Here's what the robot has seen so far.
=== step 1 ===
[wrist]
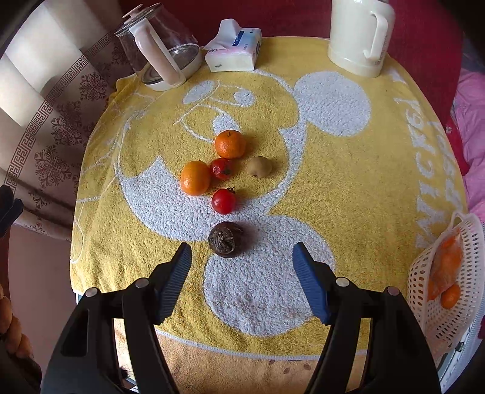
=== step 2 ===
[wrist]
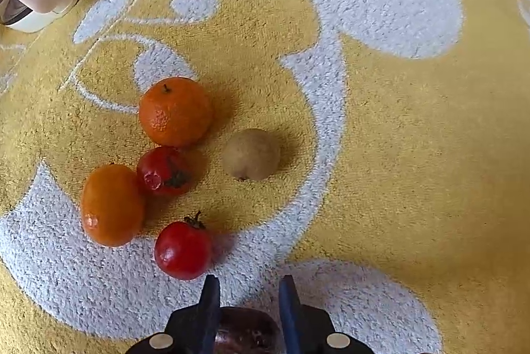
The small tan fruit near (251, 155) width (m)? 0.029 m
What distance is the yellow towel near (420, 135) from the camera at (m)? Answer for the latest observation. 0.146 m
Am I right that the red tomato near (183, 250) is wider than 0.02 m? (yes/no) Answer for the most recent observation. Yes
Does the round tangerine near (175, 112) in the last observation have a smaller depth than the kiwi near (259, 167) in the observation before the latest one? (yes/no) Yes
